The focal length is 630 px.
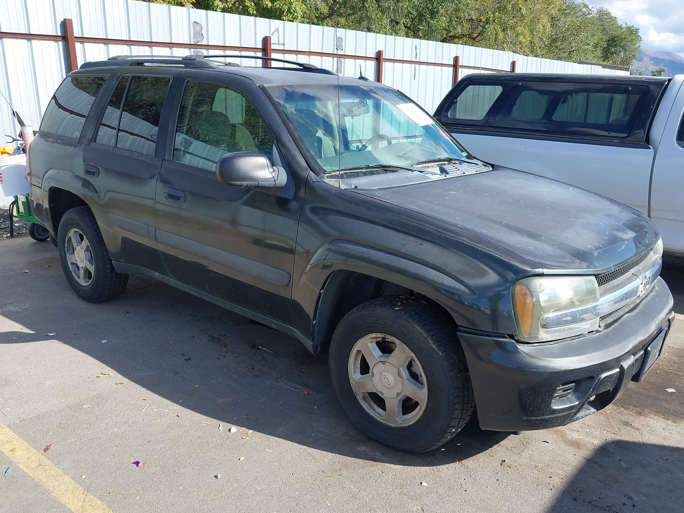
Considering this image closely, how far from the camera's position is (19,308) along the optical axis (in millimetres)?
5111

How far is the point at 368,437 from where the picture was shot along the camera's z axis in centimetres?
333

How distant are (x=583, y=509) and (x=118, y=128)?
3.88 meters

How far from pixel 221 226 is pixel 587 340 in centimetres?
217

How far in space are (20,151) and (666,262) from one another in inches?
288

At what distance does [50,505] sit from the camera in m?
2.81

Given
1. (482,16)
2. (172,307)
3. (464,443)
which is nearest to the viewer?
(464,443)

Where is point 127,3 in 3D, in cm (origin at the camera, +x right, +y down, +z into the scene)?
(-302, -356, 893)

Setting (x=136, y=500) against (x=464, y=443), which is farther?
(x=464, y=443)

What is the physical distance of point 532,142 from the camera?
20.3ft

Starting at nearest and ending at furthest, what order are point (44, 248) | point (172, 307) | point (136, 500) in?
point (136, 500), point (172, 307), point (44, 248)

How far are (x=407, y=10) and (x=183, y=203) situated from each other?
20.3 m

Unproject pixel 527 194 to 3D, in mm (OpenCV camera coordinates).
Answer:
(1091, -366, 3662)

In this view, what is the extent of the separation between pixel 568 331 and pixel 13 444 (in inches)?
112

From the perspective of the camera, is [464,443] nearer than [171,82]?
Yes

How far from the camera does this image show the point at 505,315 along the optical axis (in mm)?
2716

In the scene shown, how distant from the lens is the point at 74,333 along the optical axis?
4624mm

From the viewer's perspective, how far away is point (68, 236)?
5.15 m

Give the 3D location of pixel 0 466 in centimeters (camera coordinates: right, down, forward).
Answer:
(-168, 103, 309)

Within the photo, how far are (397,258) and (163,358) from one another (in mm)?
2065

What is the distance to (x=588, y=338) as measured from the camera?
9.51 feet

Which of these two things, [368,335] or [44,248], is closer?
[368,335]

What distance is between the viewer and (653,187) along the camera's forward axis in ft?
18.2
